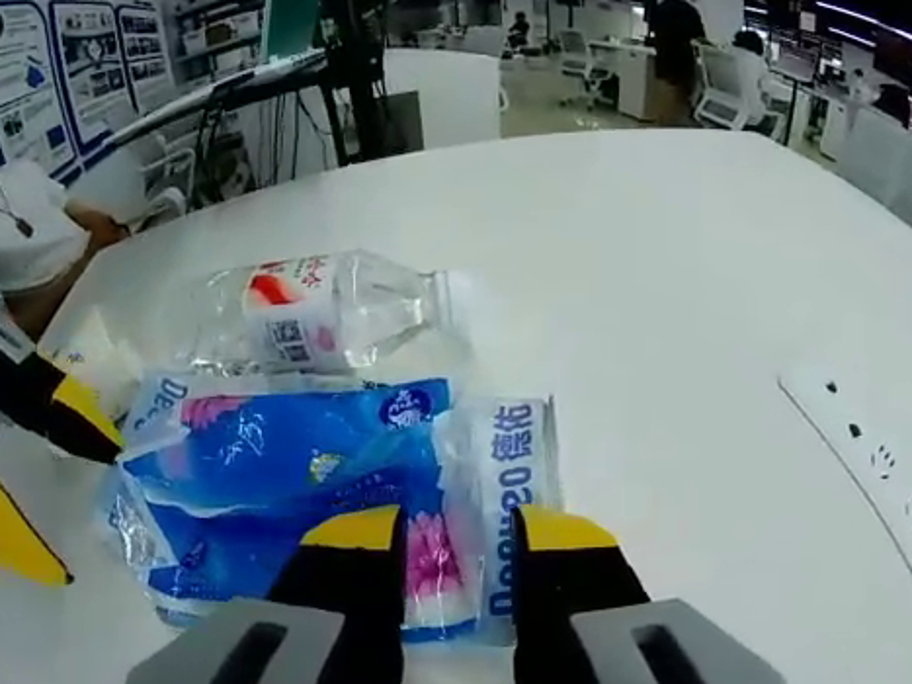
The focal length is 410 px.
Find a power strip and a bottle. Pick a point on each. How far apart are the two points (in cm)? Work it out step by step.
Power strip: at (799, 384), depth ≈ 17.6 cm
Bottle: at (342, 311), depth ≈ 18.7 cm
Difference across the image ≈ 26.0 cm
Depth difference = 18.7 - 17.6 = 1.1 cm
Total distance = √(difference across the image² + depth difference²) = √(26.0² + 1.1²) = 26.0 cm
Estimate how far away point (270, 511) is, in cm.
12.0
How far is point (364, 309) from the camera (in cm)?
19.1
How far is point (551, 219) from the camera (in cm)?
33.3
